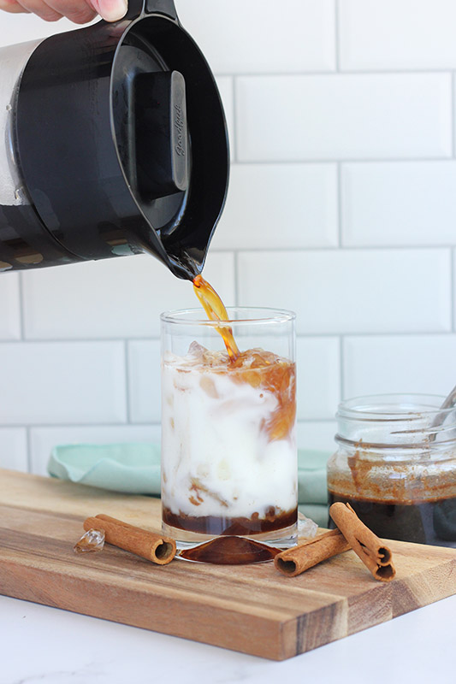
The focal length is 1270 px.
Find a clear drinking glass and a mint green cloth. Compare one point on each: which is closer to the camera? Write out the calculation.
Clear drinking glass: pixel (229, 427), depth ≈ 69.4 cm
Mint green cloth: pixel (145, 472), depth ≈ 85.4 cm
Comparison: 69.4 < 85.4
Closer to the camera: clear drinking glass
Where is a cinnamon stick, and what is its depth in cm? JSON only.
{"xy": [133, 539], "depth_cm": 71.0}
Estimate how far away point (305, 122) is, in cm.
103.2
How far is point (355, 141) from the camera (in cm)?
103.3
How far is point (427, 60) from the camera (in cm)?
102.4
